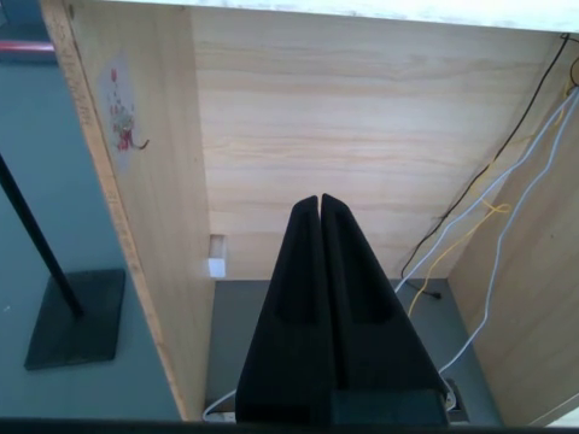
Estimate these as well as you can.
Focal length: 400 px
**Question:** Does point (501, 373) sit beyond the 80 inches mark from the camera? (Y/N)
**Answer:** N

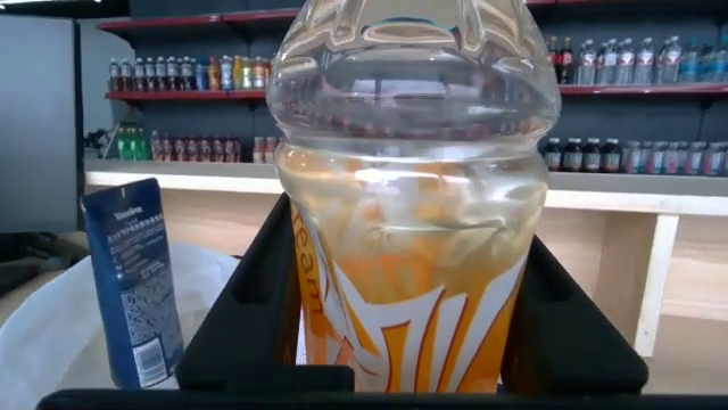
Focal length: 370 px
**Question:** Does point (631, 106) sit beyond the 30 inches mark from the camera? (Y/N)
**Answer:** Y

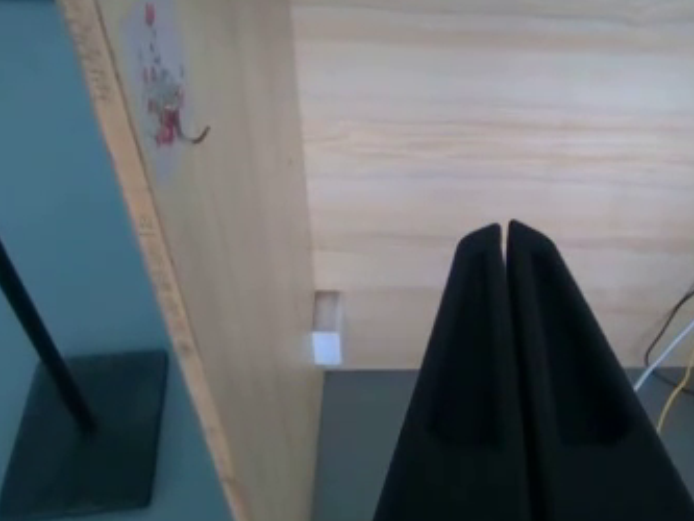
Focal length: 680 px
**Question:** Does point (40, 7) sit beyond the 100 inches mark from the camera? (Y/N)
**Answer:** N

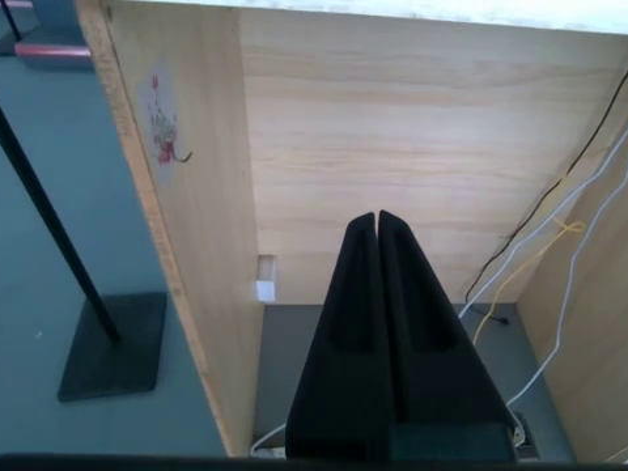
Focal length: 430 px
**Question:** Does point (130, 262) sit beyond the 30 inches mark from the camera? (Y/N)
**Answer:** Y

